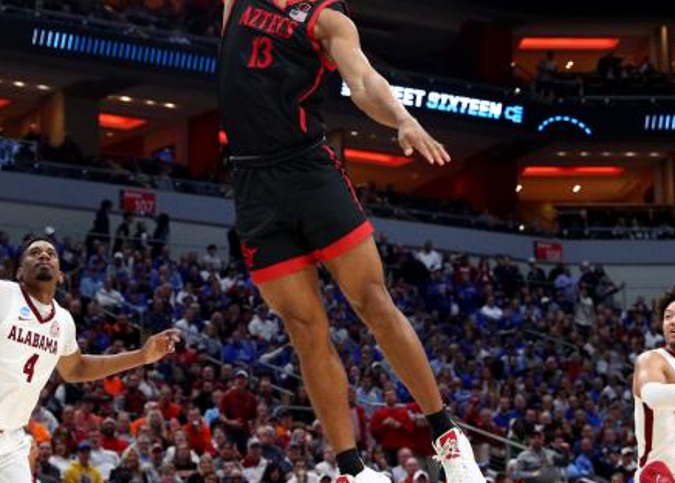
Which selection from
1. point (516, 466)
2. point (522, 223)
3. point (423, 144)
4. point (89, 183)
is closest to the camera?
point (423, 144)

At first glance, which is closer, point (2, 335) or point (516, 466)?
point (2, 335)

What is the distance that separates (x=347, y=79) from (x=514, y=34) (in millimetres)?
38393

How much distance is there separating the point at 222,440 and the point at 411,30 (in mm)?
24985

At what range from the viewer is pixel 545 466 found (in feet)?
74.2

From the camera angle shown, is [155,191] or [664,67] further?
[664,67]

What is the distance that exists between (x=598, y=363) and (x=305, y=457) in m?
12.1

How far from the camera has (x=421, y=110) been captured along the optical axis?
39.6 metres

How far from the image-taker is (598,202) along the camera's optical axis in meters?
48.5

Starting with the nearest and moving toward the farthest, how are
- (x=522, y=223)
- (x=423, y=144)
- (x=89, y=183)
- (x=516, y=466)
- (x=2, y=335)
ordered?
(x=423, y=144) < (x=2, y=335) < (x=516, y=466) < (x=89, y=183) < (x=522, y=223)

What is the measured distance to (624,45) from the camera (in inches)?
1853

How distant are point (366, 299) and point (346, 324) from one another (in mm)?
20352

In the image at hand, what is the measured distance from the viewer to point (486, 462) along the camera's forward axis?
77.7 feet

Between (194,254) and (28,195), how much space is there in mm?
4573

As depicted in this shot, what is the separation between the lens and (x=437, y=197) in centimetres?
4426

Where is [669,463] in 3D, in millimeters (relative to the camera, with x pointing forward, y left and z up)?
(10407, -2038, -1365)

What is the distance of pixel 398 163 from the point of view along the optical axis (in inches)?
1831

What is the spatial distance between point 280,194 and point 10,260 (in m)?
19.3

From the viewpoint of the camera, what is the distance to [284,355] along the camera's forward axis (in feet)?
86.0

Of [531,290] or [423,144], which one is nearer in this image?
[423,144]

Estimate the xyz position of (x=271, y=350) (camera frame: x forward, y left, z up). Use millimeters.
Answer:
(26319, 1004, -1673)

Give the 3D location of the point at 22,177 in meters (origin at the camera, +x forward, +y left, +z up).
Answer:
(33.57, 6.10, 1.25)

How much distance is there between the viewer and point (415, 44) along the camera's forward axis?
4471cm
